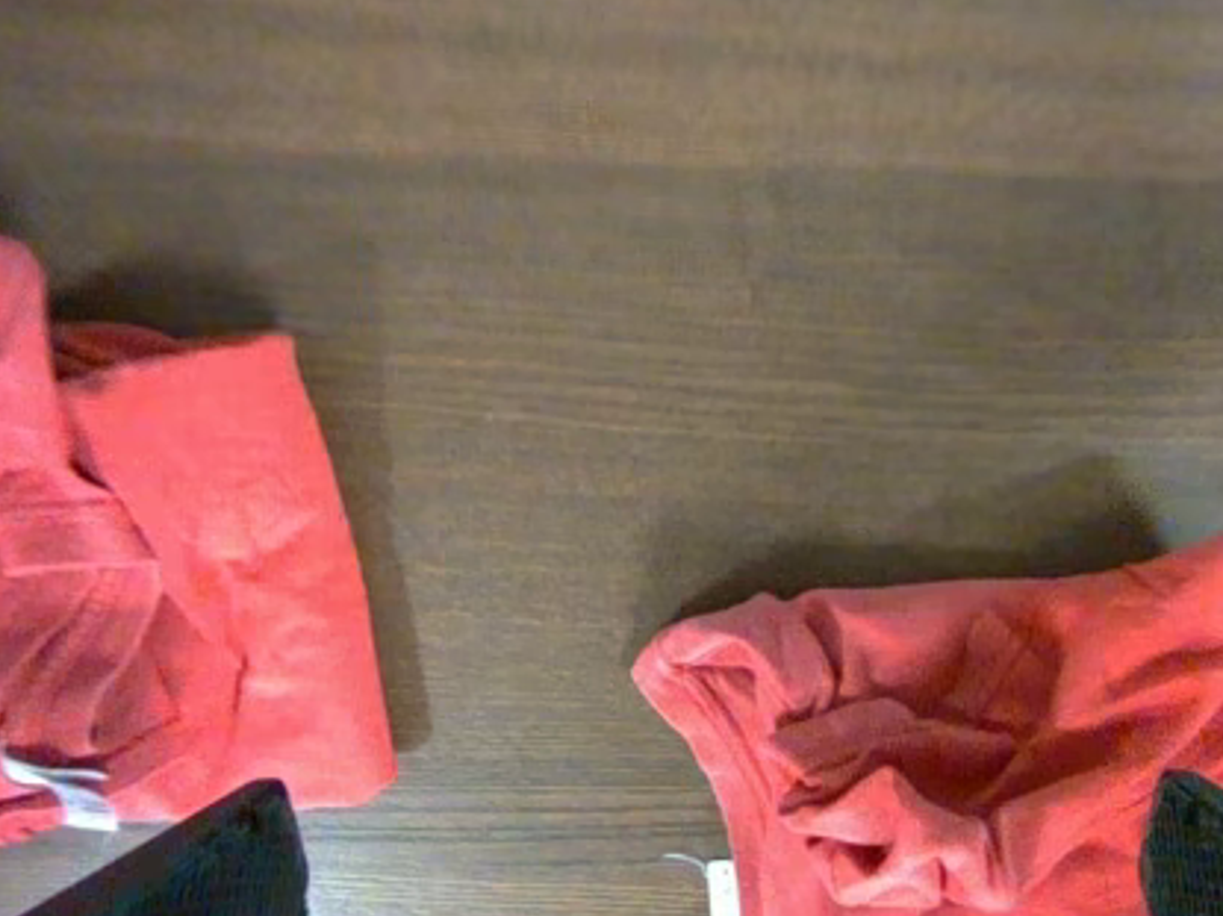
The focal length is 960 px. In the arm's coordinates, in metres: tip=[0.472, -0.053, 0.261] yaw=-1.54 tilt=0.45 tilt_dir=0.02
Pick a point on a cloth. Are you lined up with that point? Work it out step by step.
Cloth: at (75, 605)
Spot straight below the gripper: (725, 573)
Offset right in the image ≈ -0.226 m
Offset up in the image ≈ -0.011 m
Image right, in the arm's axes = (cos(yaw), sin(yaw)) = (cos(-1.54), sin(-1.54)) = (0.031, -1.000)
Image up, in the arm's axes = (-sin(yaw), cos(yaw)) = (1.000, 0.031)
Move = offset right × image right + offset up × image up = -0.226 × (0.031, -1.000) + (-0.011) × (1.000, 0.031) = (-0.018, 0.226) m
New position = tip + move = (0.472, -0.053) + (-0.018, 0.226) = (0.454, 0.173) m
Length of the move = √((-0.018)² + 0.226²) = 0.227 m
Lined up (within 0.02 m)? 0.227 ≥ 0.02, so no
